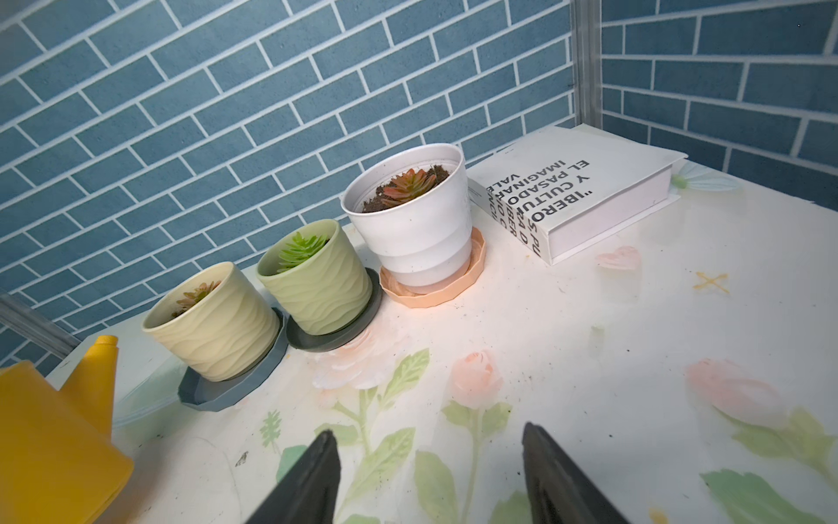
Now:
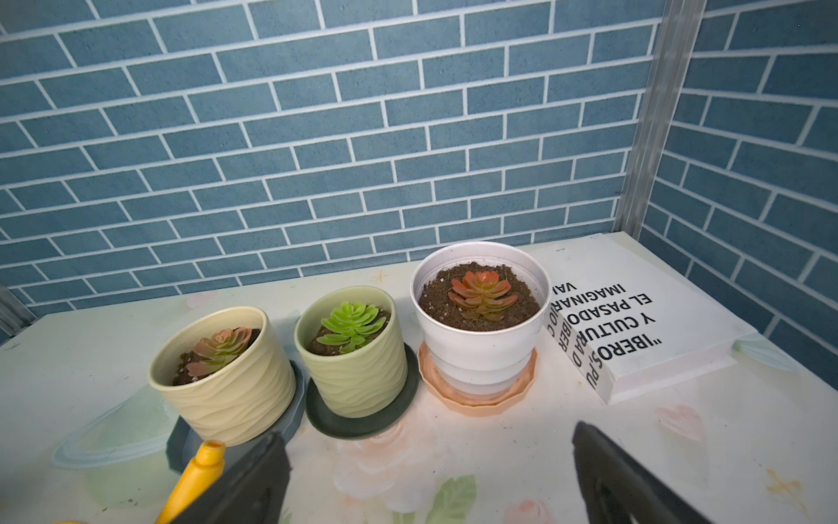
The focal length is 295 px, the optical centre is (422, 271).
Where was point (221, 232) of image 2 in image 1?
[207, 226]
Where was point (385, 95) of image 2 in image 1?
[310, 49]
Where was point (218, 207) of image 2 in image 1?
[197, 202]
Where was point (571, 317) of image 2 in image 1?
[511, 199]
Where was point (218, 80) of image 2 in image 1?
[160, 79]
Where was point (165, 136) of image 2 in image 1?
[133, 147]
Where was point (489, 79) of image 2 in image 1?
[404, 3]
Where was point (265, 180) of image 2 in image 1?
[229, 165]
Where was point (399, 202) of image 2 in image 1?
[356, 154]
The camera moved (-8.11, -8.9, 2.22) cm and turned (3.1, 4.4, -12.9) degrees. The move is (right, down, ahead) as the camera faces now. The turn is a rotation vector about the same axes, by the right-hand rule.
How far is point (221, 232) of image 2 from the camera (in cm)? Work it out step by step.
In image 1: (207, 226)
Lens distortion: small
Without the rotation = (207, 226) rotated by (-3.1, -4.4, 12.9) degrees = (188, 188)
Disparity in y = 188 - 232 = -44 px
Pixels from centre = 188 - 271 = -83 px
Depth = (focal length * move down - pixels from centre * move ahead) / disparity = (295 * (-8.9) - (-83) * 2.22) / (-44) = (-2625.5 - (-184.26)) / (-44) = -2441.24 / (-44) = 55.5 cm
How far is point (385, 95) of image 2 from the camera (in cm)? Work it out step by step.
In image 1: (310, 49)
Lens distortion: small, but non-square pixels can throw off triangulation
Depth by eye ~ 45.7 cm
